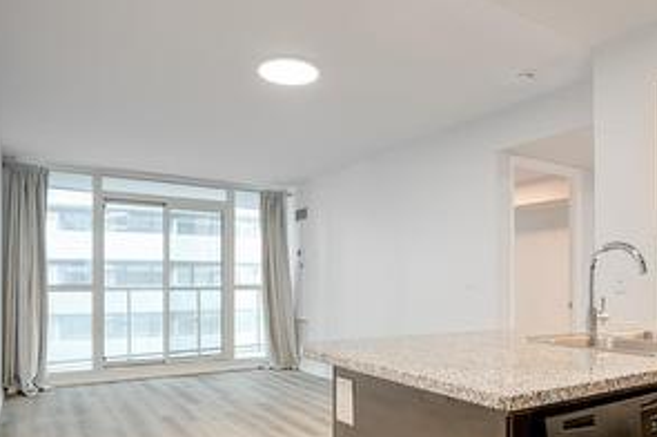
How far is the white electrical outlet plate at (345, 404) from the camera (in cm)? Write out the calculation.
Edges: (344, 377), (344, 424)
Actual size ≈ 14.5 cm
Size in the image = 424 - 377 = 47 px
Focal length ≈ 520 px
Depth = focal length × actual size / size in the image = 520 × 14.5 / 47 = 160.4 cm
